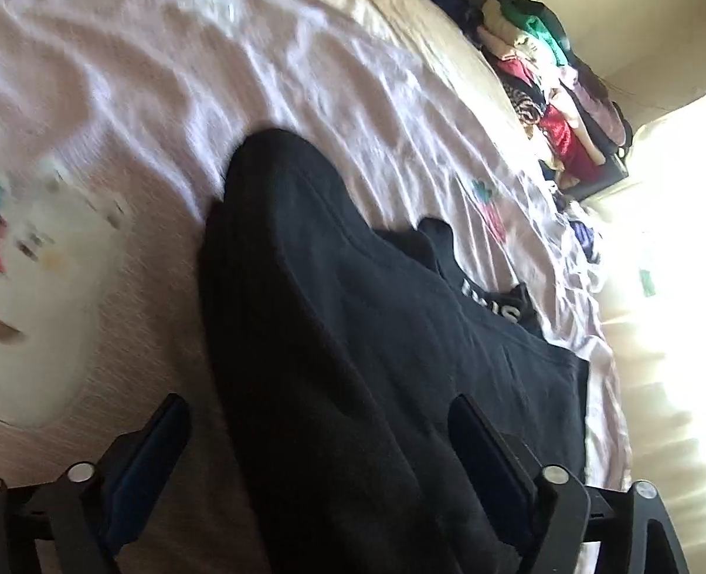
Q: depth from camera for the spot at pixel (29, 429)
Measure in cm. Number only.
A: 6.7
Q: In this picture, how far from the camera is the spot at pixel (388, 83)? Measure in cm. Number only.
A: 28.3
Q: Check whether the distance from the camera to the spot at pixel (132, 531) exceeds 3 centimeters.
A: yes
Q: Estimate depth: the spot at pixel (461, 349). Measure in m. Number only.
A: 0.182
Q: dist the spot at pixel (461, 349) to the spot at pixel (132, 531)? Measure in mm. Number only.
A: 166
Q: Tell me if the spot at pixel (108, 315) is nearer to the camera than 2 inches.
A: no
